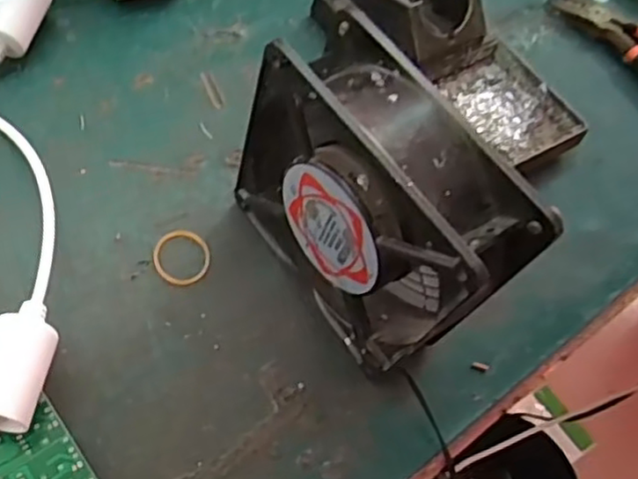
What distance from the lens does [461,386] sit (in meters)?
0.337

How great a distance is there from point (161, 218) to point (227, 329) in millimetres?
70

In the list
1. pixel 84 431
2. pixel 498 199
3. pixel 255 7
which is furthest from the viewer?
pixel 255 7

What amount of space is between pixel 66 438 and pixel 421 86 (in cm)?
20.0

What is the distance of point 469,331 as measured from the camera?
13.70 inches

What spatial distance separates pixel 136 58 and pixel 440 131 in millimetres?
216

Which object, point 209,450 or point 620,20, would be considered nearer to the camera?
point 209,450

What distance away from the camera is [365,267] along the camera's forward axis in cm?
27.8

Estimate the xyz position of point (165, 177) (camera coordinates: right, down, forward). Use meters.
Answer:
(-0.084, -0.034, 0.353)

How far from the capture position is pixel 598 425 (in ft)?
4.394

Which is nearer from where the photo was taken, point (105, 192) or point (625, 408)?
point (105, 192)

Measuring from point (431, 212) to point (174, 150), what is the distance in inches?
7.11

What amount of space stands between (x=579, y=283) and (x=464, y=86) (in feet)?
0.429

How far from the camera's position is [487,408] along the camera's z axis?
0.334 meters

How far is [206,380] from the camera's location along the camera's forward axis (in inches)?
12.10

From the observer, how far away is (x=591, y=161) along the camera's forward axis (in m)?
0.415

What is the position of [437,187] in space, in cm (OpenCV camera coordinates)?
(3.9, -1.8, 24.4)

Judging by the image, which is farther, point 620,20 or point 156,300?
point 620,20

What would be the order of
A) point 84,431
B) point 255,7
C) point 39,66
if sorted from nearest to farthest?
point 84,431 → point 39,66 → point 255,7

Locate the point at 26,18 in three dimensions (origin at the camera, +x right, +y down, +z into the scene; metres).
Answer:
(-0.167, -0.127, 0.359)

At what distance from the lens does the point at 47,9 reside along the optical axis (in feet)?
1.243

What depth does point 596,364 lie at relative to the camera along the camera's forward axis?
132.1cm
